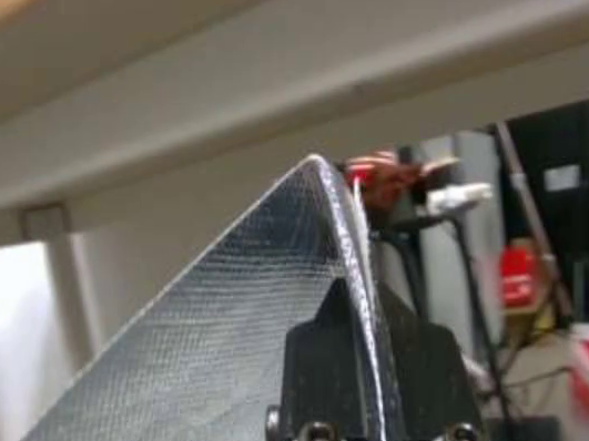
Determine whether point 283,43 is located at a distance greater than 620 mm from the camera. no
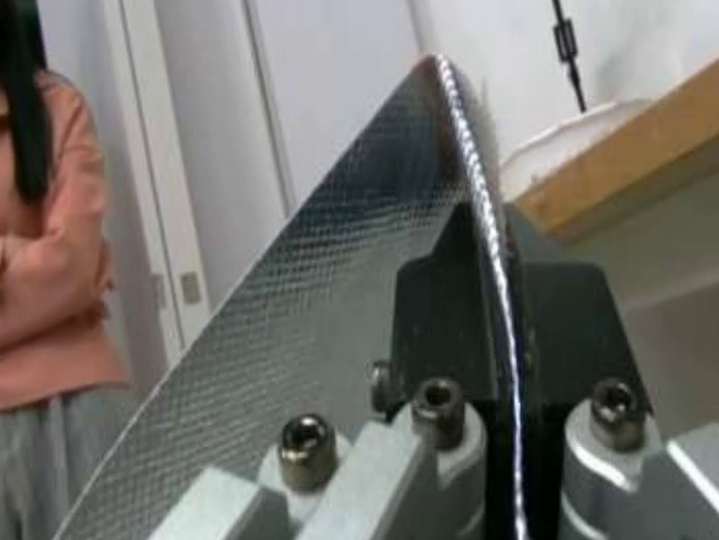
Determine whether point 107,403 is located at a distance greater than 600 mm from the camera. yes
